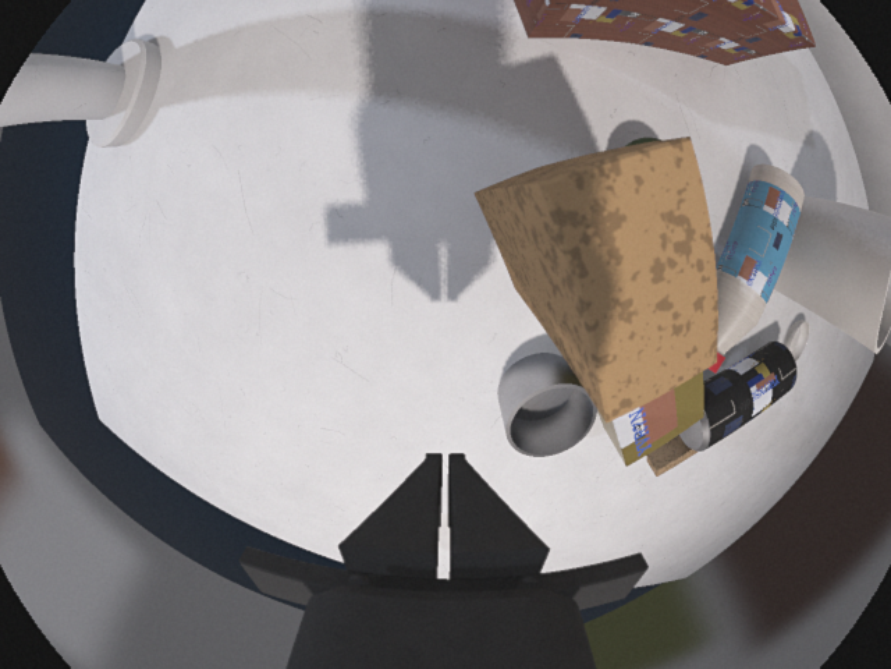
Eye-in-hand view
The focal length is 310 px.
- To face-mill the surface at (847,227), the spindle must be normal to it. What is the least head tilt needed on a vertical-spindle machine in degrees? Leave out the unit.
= 89
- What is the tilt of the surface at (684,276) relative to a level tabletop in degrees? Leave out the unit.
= 0
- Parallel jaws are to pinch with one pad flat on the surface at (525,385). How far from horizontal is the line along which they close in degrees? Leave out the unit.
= 0
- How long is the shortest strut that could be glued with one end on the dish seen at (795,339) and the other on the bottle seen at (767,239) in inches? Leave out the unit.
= 5.3
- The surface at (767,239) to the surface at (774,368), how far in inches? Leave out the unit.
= 4.9
